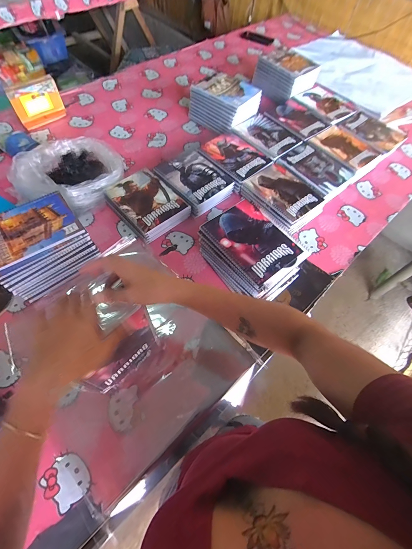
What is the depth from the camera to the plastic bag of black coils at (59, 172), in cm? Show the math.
Opposite edges: (8, 176), (123, 176)
Physical size across the view: about 33.9 cm
Size in the image = 123 - 8 = 115 px
Focal length: about 270 px
Depth = focal length * physical size / size in the image = 270 * 33.9 / 115 = 79.6 cm
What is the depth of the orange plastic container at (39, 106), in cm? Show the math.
Opposite edges: (14, 111), (59, 92)
Physical size across the view: about 17.0 cm
Size in the image = sqrt((59 - 14)^2 + (111 - 92)^2) = 49 px
Depth = focal length * physical size / size in the image = 270 * 17.0 / 49 = 93.7 cm
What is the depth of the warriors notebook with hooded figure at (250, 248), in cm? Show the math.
Opposite edges: (217, 214), (278, 281)
Physical size across the view: about 21.4 cm
Size in the image = sqrt((278 - 217)^2 + (281 - 214)^2) = 91 px
Depth = focal length * physical size / size in the image = 270 * 21.4 / 91 = 63.5 cm
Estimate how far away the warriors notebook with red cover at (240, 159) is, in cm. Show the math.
Opposite edges: (212, 138), (255, 173)
Physical size across the view: about 17.6 cm
Size in the image = sqrt((255 - 212)^2 + (173 - 138)^2) = 55 px
Depth = focal length * physical size / size in the image = 270 * 17.6 / 55 = 86.4 cm
